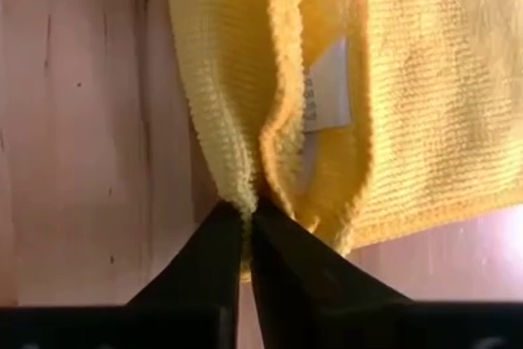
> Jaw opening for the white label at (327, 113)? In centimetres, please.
1 cm
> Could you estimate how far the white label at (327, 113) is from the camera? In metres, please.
0.11 m
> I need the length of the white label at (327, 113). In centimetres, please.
2 cm
